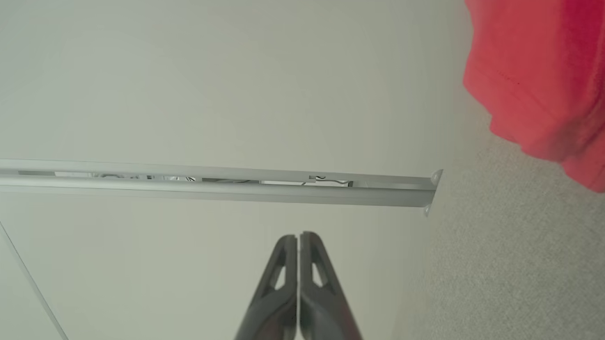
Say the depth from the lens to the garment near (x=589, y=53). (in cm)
12.2
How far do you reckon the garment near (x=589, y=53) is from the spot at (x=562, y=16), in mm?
18
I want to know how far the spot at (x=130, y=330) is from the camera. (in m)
0.950
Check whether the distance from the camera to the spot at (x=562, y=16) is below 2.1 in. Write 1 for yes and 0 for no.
0
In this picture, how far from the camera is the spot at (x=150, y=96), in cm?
65.0
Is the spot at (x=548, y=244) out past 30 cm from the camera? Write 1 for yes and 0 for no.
0
